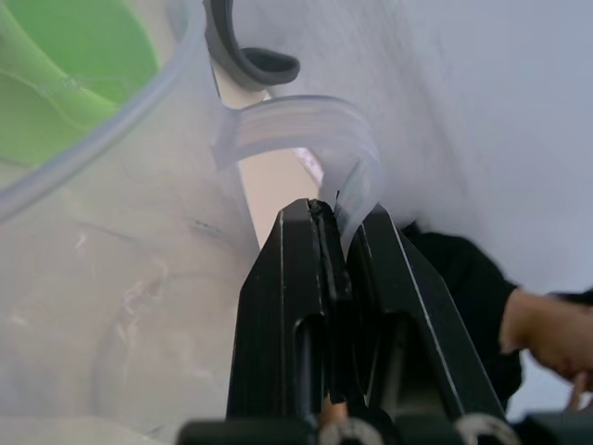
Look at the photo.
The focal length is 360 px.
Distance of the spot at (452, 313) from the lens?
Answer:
About 6.0 cm from the camera.
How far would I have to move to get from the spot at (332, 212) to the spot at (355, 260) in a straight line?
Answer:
Around 1.4 cm, point to point.
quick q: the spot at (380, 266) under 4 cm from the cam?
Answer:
no
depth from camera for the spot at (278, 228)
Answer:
Around 6.9 cm.
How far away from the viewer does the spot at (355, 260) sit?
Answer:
6.6 cm, roughly.
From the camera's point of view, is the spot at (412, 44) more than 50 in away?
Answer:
no
